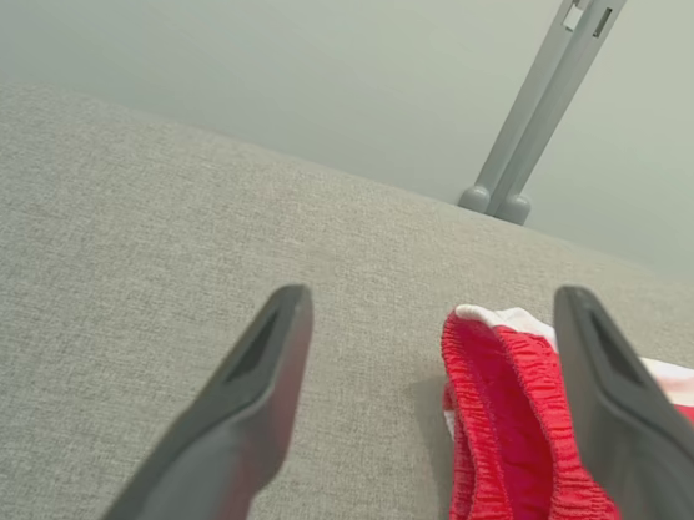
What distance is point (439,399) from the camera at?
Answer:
27.3 cm.
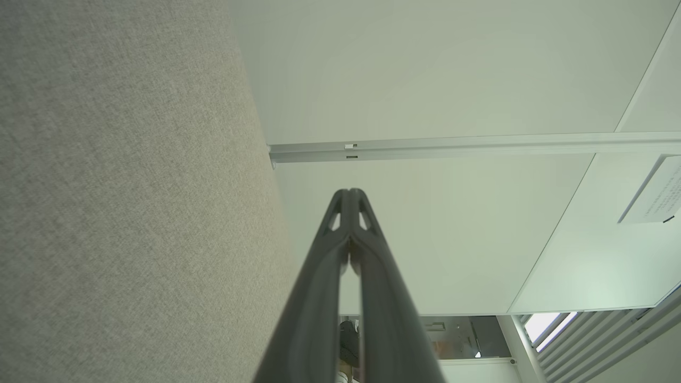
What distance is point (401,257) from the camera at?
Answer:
102.7 cm.
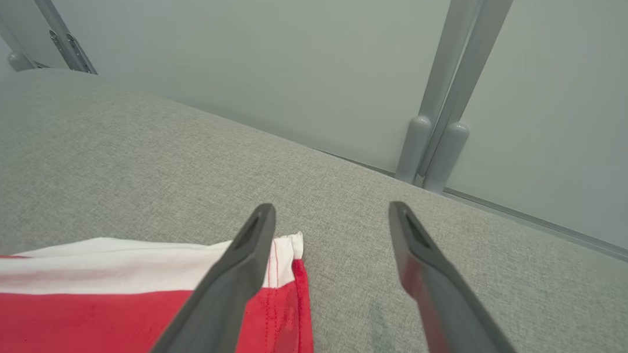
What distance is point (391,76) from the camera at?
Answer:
46.9 cm.
